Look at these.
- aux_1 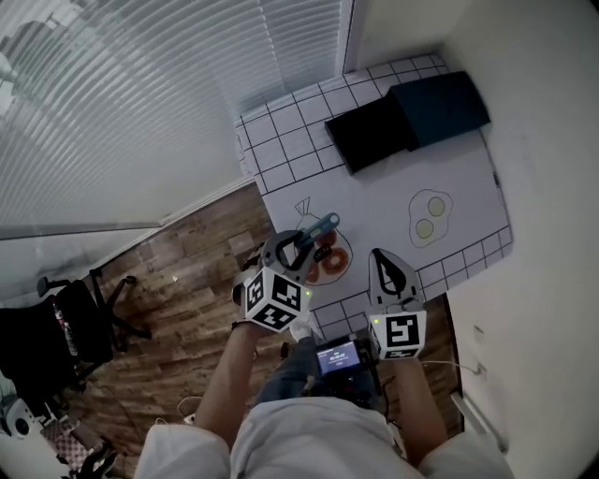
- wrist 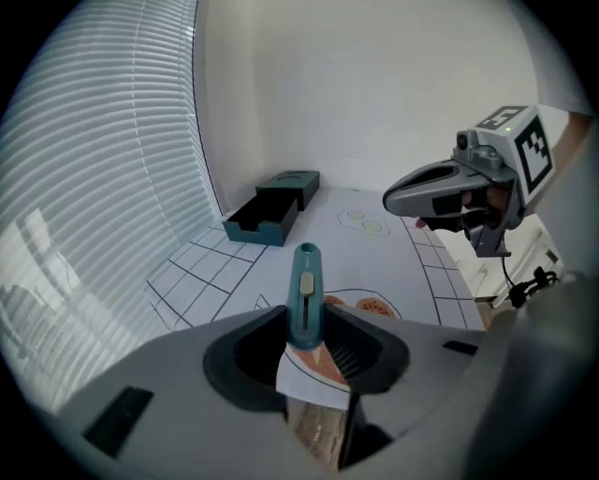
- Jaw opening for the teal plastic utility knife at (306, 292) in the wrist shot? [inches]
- The teal plastic utility knife at (306, 292) in the wrist shot: about 1.1 in.
